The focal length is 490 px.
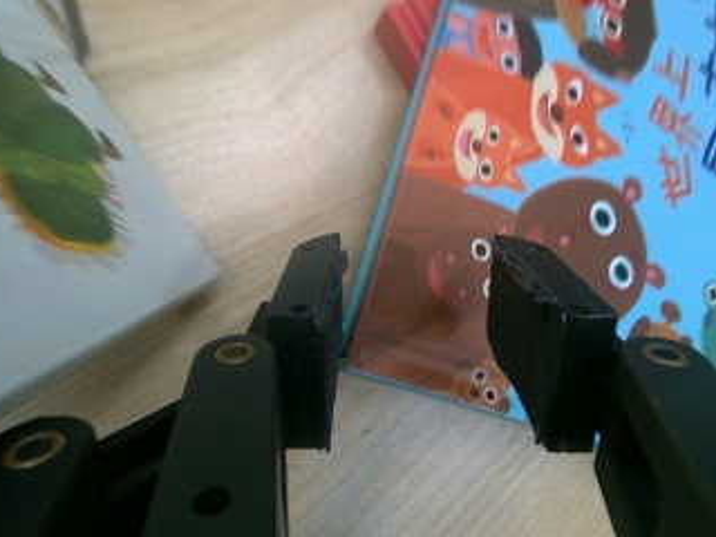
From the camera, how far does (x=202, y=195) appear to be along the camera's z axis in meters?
0.119

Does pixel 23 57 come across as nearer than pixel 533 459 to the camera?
Yes

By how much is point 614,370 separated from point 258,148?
0.095 meters

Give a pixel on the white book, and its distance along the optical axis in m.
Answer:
(5, 224), 0.058 m

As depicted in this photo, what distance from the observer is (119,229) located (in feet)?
0.265

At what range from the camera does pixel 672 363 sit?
0.066 meters

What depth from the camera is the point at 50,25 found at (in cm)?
10.5

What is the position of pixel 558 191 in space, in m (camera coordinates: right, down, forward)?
(0.054, -0.021, 0.130)

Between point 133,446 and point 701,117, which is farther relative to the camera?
point 701,117

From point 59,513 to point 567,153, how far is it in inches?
5.25

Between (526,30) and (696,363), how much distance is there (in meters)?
0.104

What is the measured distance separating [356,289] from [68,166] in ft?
0.200

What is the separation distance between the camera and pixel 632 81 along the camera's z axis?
0.474ft

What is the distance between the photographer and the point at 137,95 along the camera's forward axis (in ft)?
0.384

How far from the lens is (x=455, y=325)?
4.51 inches

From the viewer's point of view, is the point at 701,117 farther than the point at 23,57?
Yes

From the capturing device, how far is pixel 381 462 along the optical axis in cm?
12.7

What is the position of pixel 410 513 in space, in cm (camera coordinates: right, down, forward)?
(1.4, 6.5, 12.8)

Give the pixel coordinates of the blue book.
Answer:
[567, 144]
